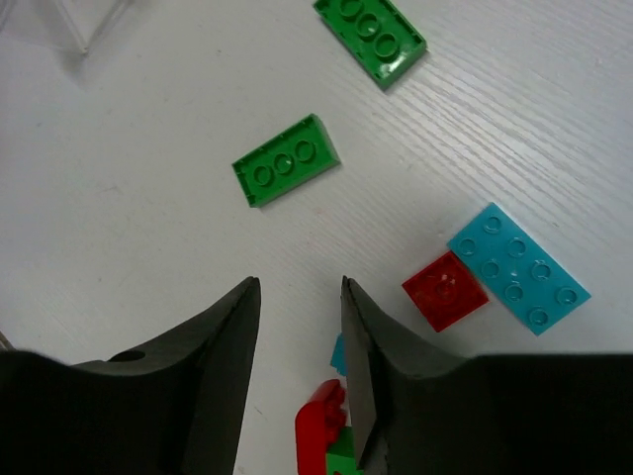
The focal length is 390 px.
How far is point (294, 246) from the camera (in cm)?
25.4
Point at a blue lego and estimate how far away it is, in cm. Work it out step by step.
Location: (535, 287)
Endpoints: (471, 223), (564, 316)
Apparent size = sqrt((564 - 471)^2 + (316 - 223)^2) = 132 px
True size ≈ 6.2 cm
Distance from the camera = focal length * true size / apparent size = 390 * 6.2 / 132 = 18.3 cm
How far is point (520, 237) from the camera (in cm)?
18.9
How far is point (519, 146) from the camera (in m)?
0.202
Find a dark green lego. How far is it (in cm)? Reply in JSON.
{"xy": [291, 158], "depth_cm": 23.8}
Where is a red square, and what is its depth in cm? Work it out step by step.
Location: (445, 291)
Endpoints: (427, 266), (463, 317)
Apparent size = sqrt((463 - 427)^2 + (317 - 266)^2) = 62 px
True size ≈ 3.2 cm
Distance from the camera = focal length * true size / apparent size = 390 * 3.2 / 62 = 20.1 cm
